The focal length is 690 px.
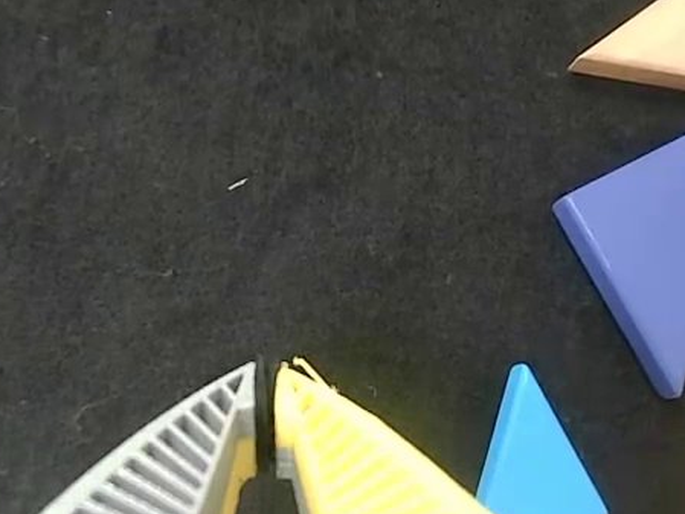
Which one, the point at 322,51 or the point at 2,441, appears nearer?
the point at 2,441

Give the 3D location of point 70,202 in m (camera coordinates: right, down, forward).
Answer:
(-0.061, -0.012, 0.153)

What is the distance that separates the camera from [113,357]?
0.15m

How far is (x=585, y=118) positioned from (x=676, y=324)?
51 mm

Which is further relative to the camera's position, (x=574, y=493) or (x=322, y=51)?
(x=322, y=51)

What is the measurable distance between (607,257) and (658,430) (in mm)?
39

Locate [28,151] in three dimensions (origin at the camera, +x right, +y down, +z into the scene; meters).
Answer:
(-0.071, -0.024, 0.155)

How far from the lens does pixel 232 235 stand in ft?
0.51

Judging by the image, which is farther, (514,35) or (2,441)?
(514,35)

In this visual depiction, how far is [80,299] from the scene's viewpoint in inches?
5.87

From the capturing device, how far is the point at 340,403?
11.9 centimetres

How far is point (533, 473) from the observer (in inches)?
5.50

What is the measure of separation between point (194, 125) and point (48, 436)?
2.97 inches

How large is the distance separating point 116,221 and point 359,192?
0.180 ft

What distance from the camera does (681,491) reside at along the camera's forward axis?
0.15 metres

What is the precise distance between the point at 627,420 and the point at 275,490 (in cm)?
7.7

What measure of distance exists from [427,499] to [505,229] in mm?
79

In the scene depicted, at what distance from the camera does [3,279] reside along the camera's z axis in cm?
14.9

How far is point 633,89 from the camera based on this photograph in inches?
6.59

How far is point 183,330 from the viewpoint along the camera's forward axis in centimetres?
14.9

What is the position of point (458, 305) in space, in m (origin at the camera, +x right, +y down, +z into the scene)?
(0.026, 0.011, 0.155)
